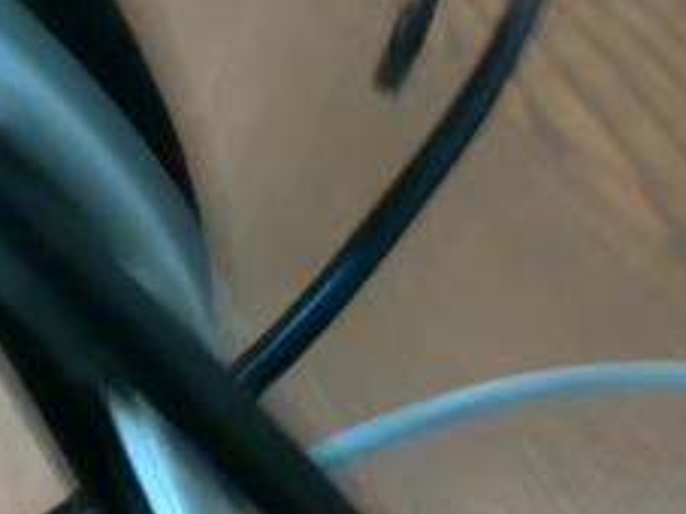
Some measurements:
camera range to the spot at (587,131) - 348 millimetres
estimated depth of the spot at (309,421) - 394 millimetres
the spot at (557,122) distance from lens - 362 millimetres
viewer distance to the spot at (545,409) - 310 millimetres
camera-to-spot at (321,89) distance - 488 millimetres
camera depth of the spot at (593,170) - 339 millimetres
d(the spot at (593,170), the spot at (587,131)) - 17 millimetres
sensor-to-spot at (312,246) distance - 441 millimetres
